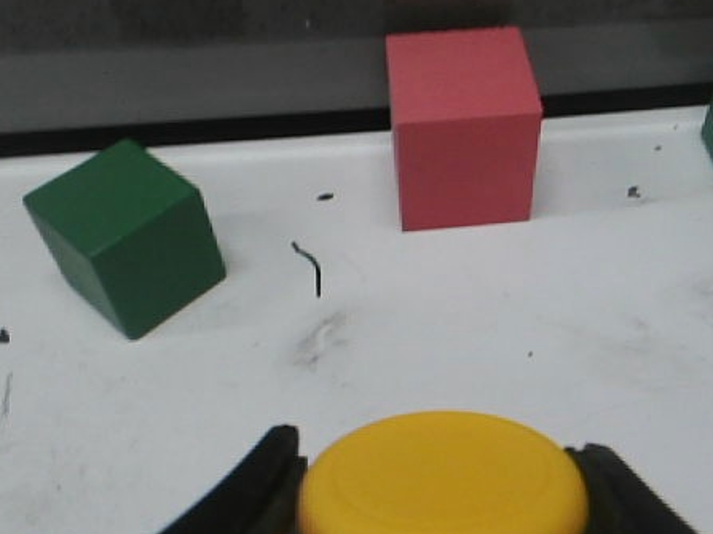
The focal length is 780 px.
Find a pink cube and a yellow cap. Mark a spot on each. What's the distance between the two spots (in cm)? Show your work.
Pink cube: pixel (466, 107), depth ≈ 31.0 cm
Yellow cap: pixel (437, 502), depth ≈ 9.8 cm
Offset across the image ≈ 10.6 cm
Depth offset = 31.0 - 9.8 = 21.2 cm
Distance = √(offset across the image² + depth offset²) = √(10.6² + 21.2²) = 23.7 cm
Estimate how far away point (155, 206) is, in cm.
29.2
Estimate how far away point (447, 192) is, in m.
0.335
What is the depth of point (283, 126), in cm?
39.5
